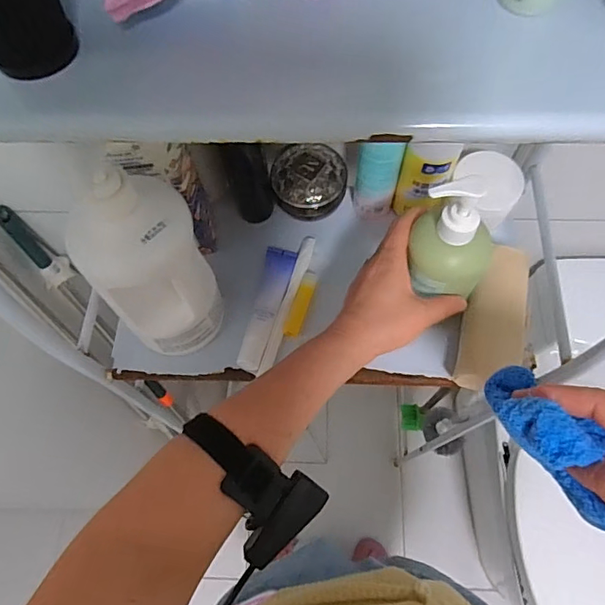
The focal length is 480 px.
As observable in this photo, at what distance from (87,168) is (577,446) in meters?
0.306

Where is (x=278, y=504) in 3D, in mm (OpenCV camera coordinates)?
(-17, 146, 345)

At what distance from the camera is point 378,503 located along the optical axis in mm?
1272

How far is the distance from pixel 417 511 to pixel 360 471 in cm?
17.5

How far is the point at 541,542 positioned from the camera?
81.4 centimetres

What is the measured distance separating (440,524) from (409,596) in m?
0.969

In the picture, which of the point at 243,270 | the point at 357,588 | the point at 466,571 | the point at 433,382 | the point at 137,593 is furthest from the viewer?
the point at 466,571

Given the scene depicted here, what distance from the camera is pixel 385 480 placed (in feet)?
4.197

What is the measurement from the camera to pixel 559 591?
2.584 ft

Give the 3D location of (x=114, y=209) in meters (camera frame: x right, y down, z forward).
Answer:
(-0.126, -0.062, 0.320)

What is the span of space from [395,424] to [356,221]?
2.856 ft

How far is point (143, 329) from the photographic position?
430mm

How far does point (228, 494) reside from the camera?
31.2 centimetres

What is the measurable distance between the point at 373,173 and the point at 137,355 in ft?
1.012

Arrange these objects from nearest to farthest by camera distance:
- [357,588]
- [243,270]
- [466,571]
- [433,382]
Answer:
[357,588]
[433,382]
[243,270]
[466,571]

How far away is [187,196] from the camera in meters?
0.444

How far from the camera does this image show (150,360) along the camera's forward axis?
514mm

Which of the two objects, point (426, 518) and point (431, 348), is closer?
point (431, 348)

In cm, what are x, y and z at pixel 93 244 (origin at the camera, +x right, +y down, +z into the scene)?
(-14.6, -4.0, 33.4)

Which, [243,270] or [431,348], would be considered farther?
[243,270]

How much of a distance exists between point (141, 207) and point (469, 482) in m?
1.182

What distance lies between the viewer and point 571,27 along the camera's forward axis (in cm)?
22.2

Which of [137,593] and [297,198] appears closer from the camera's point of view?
[137,593]
